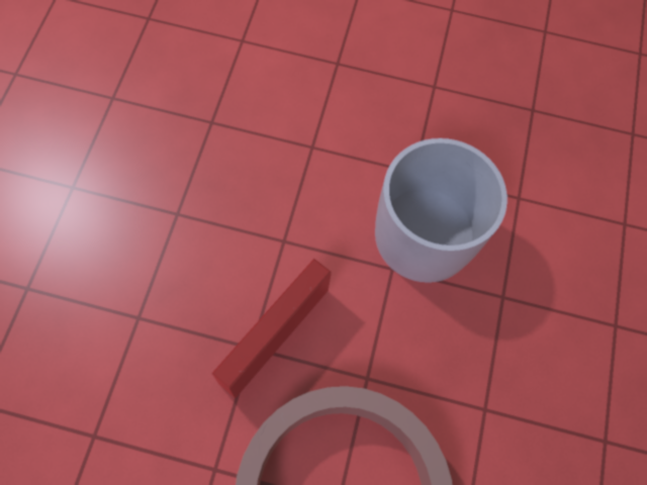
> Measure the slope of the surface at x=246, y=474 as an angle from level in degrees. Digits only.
0
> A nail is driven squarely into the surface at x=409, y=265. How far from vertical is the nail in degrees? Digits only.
88
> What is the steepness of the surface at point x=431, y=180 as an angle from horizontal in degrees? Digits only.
87
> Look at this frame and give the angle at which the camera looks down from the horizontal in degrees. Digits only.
68
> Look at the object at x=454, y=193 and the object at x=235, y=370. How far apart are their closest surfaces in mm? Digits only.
32
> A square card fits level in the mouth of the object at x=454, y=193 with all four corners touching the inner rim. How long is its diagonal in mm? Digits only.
53
